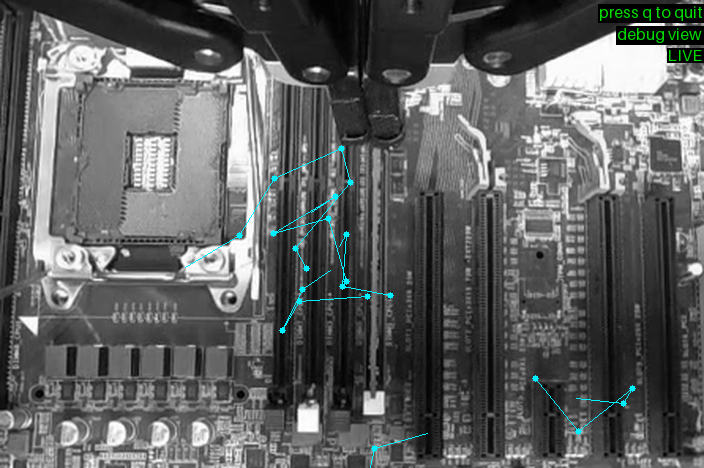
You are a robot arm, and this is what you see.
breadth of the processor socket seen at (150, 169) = 5 cm
